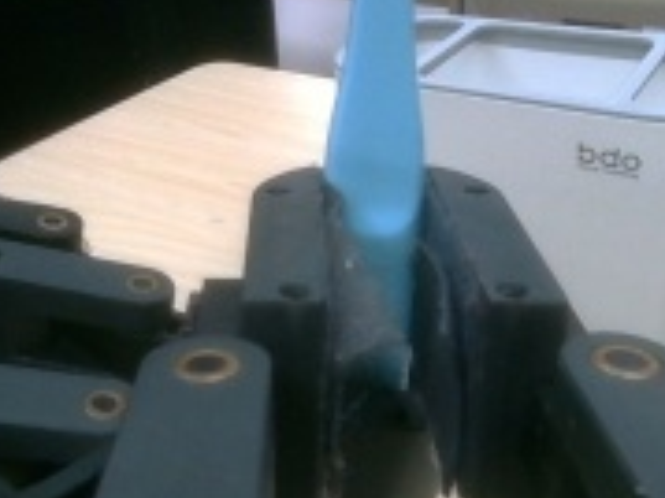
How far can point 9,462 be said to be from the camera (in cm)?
9.4

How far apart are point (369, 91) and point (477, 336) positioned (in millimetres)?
28

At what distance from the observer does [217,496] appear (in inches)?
2.14

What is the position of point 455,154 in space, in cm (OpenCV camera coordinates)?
(4.4, -3.5, 29.5)

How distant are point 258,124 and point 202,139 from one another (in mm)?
41

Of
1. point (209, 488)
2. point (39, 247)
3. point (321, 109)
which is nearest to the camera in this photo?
point (209, 488)

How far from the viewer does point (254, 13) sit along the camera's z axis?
1.467m

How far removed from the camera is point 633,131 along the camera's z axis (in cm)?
25.4

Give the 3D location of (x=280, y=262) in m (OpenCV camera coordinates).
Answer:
(-0.005, 0.001, 0.081)

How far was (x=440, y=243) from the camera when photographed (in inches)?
3.50

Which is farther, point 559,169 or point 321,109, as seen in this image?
point 321,109

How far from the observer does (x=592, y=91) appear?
1.087ft

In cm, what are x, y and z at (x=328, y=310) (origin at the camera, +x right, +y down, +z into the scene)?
(0.0, 0.6, 7.6)

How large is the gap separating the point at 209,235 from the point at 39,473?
332 millimetres

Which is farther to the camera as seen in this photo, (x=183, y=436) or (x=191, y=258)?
(x=191, y=258)

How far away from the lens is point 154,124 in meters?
0.556

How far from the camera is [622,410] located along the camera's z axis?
2.57 inches

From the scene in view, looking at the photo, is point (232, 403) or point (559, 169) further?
point (559, 169)

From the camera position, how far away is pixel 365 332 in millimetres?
85

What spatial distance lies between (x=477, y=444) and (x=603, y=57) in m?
0.281

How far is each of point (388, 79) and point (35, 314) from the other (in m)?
0.068

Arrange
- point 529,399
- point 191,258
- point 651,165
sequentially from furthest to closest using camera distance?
point 191,258
point 651,165
point 529,399
